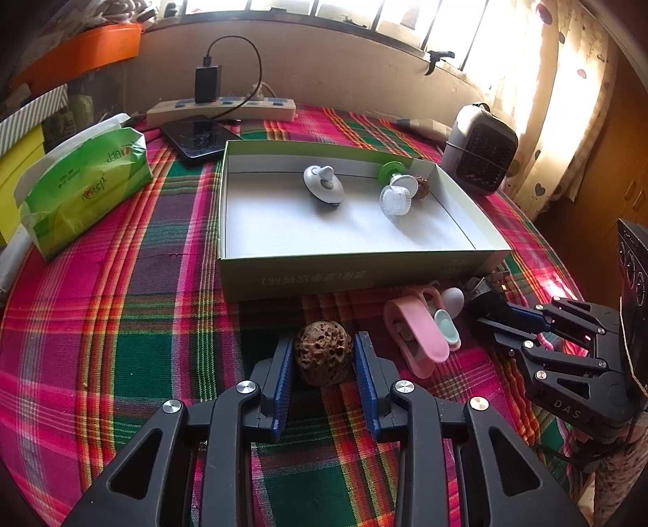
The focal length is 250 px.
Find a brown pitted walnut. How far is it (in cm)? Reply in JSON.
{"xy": [323, 357], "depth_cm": 10.3}
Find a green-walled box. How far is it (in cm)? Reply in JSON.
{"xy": [356, 275], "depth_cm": 14.3}
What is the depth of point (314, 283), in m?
0.139
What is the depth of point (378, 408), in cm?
7.0
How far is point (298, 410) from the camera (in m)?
0.108
